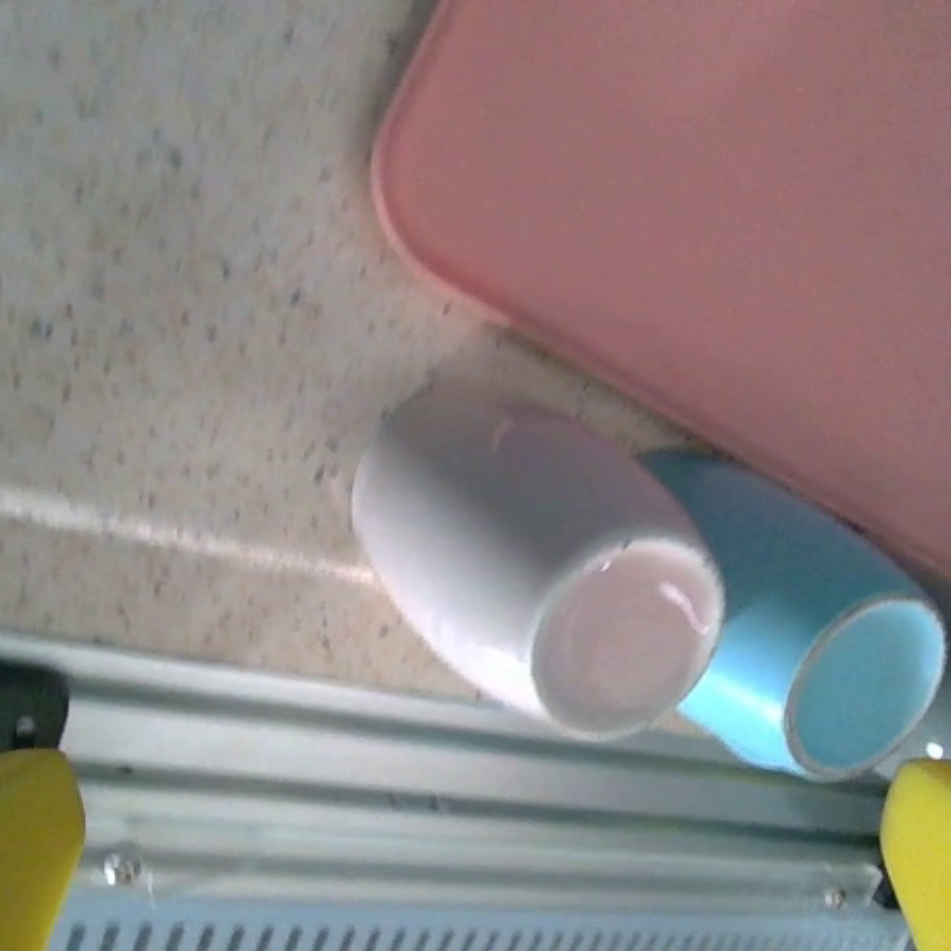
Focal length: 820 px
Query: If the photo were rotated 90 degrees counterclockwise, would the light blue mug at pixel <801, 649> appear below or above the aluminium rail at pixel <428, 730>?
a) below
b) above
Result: b
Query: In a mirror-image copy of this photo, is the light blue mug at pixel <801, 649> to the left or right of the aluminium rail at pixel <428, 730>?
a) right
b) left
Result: b
